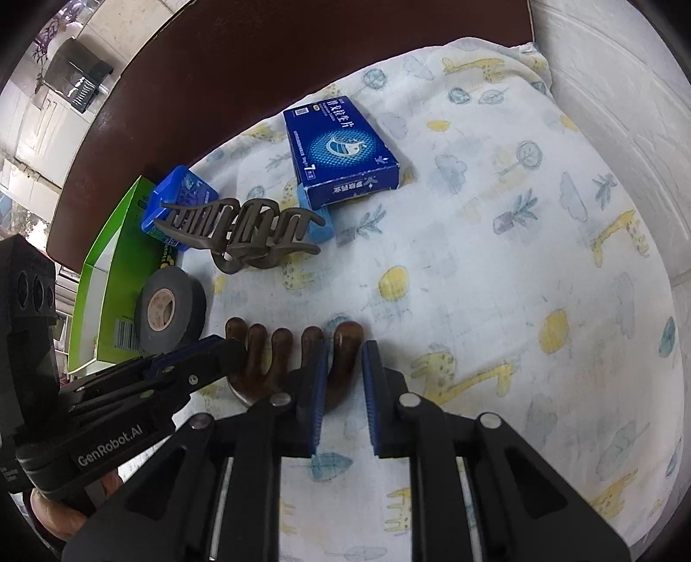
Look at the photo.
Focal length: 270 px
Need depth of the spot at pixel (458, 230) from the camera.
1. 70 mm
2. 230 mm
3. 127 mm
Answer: 3.
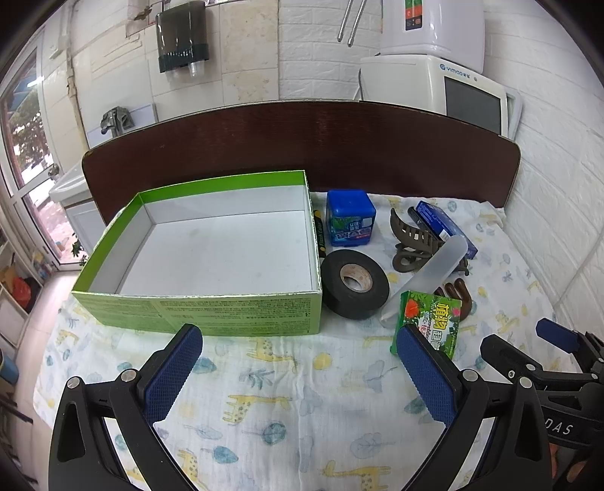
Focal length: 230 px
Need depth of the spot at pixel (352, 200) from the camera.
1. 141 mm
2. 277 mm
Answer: 2.
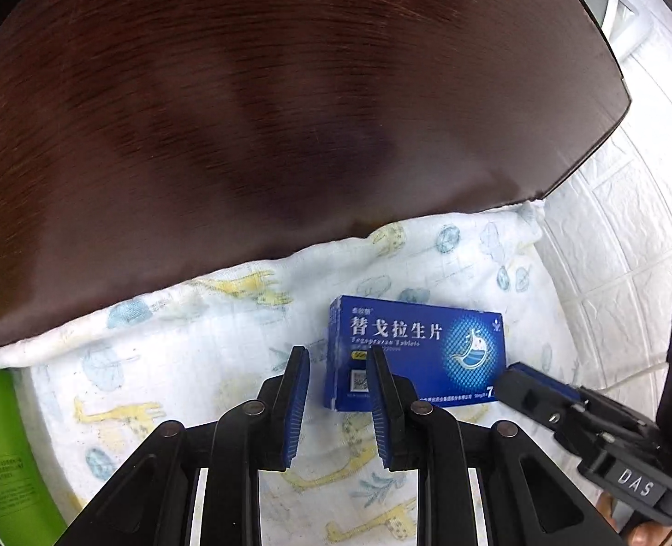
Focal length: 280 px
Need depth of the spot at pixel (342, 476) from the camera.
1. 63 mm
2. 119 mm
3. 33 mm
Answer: 2.
